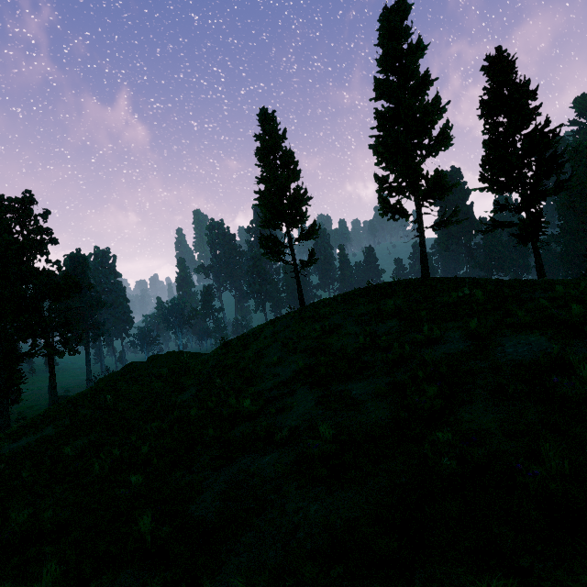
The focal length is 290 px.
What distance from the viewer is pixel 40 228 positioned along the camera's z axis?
35.8m

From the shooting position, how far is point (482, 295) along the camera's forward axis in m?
11.6

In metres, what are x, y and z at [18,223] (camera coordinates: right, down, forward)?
(-33.14, -8.46, 35.41)

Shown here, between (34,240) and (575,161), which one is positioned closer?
(34,240)

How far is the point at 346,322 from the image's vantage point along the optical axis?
14.0m

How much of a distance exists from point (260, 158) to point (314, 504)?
2379 cm

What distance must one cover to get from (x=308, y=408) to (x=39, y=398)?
92043 millimetres

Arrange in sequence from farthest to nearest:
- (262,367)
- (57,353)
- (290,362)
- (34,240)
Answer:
(34,240) > (57,353) > (262,367) > (290,362)

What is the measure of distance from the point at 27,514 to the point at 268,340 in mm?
13002

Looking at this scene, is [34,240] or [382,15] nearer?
[382,15]

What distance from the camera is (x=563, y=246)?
3081 inches

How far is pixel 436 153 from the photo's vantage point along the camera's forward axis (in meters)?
17.1

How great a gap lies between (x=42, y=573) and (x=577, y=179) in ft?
345

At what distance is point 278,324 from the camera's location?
63.2 feet

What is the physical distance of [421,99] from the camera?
59.8 feet

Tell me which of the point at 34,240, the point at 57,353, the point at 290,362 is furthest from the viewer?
the point at 34,240

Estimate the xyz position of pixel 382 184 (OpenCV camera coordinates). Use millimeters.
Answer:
(5353, -6573, 17750)

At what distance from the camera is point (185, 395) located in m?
16.1

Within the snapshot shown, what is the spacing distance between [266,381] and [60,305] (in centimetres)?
7886

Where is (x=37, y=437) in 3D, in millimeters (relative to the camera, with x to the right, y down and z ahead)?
(-10966, 6140, 12555)

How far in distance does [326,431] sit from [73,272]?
89.1m

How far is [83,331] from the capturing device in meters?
67.4
